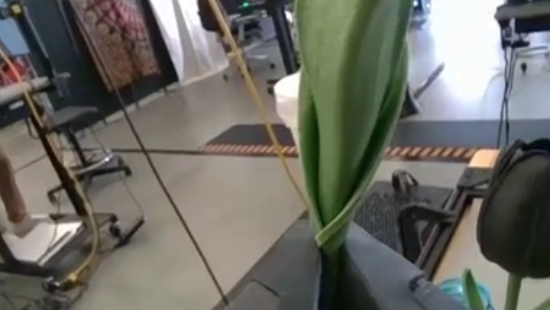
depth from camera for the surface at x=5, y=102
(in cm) 217.0cm.
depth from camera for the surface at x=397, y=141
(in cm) 299.0cm.
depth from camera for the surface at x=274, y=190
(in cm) 283.7cm.
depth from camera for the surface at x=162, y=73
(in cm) 582.3cm.
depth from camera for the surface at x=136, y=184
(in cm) 351.7cm.
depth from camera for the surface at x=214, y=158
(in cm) 356.0cm.
